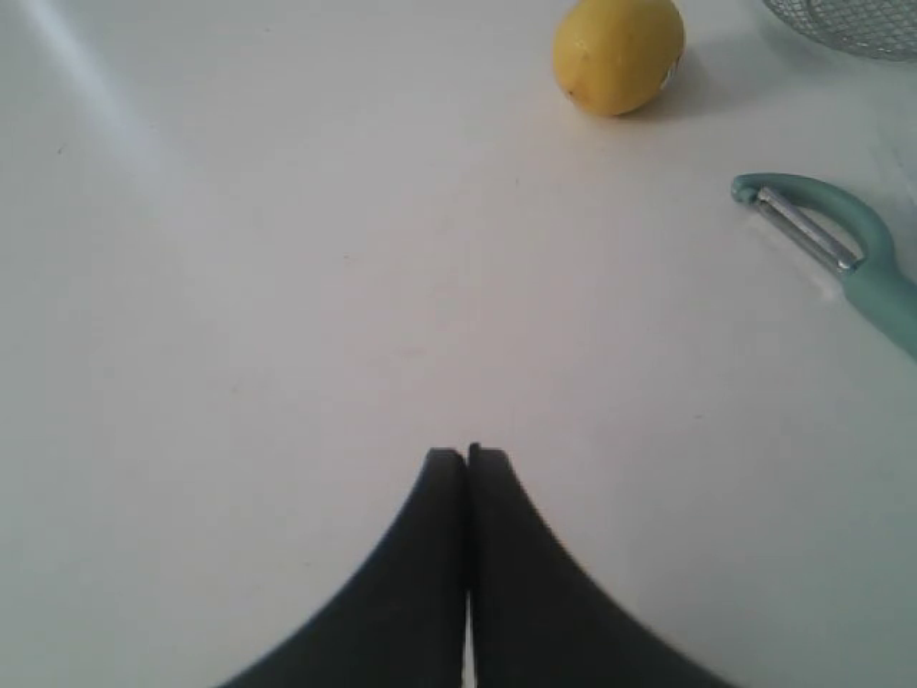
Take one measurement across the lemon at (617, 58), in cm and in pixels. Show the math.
True span ≈ 5.6 cm
Endpoints: (553, 58), (678, 58)
Span in the image = 678 − 553 = 125 px
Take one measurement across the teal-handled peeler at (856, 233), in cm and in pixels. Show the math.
True span ≈ 2.7 cm
Endpoints: (827, 267), (875, 214)
Span in the image = √((875 − 827)² + (267 − 214)²) = 72 px
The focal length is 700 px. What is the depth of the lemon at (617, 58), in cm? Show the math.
Distance from the camera = focal length × true span ÷ span in the image = 700 × 5.6 ÷ 125 = 31.4 cm
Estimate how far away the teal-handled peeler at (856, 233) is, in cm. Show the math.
Distance from the camera = focal length × true span ÷ span in the image = 700 × 2.7 ÷ 72 = 26.3 cm
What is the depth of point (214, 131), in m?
0.42
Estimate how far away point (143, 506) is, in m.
0.26
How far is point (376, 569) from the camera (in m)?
0.08
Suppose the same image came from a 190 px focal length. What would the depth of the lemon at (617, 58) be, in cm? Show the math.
Distance from the camera = focal length × true span ÷ span in the image = 190 × 5.6 ÷ 125 = 8.5 cm
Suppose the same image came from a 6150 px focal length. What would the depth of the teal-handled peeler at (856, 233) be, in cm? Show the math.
Distance from the camera = focal length × true span ÷ span in the image = 6150 × 2.7 ÷ 72 = 230.6 cm
